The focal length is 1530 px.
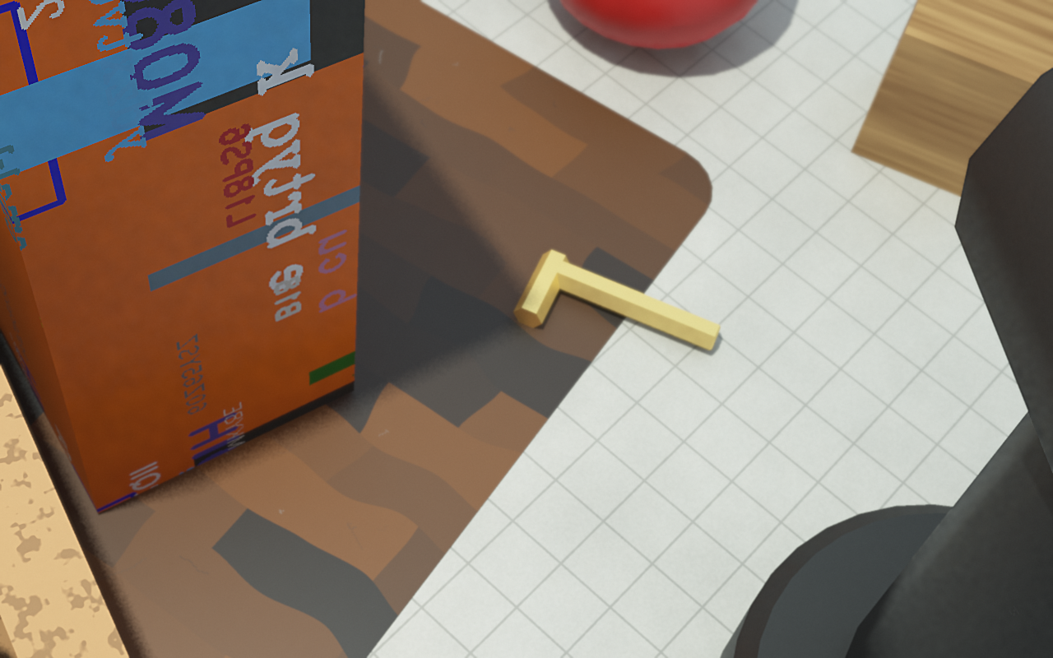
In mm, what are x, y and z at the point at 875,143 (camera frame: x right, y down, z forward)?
(95, -50, 415)

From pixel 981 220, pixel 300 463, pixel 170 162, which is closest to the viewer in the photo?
pixel 981 220

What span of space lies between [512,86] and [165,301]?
0.519 feet

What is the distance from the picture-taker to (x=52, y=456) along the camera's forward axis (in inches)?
13.66

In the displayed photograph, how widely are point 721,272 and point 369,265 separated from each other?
9.0 cm

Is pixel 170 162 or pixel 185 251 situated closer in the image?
pixel 170 162

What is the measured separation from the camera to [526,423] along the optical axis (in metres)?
0.365

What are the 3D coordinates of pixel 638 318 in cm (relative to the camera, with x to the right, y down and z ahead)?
(2.8, -0.3, 38.0)

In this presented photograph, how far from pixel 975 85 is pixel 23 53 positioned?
0.816ft

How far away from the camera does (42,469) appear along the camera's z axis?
0.215m

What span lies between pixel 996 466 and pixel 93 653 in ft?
0.446

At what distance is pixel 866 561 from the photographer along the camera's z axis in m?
0.316

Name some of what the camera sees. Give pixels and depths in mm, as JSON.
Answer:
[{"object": "block", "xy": [953, 84], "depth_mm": 388}]

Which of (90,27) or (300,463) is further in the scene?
(300,463)

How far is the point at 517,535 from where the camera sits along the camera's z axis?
0.349 m

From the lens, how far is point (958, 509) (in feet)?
0.831

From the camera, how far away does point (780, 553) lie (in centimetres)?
35.4

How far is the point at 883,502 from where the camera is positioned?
0.364 meters
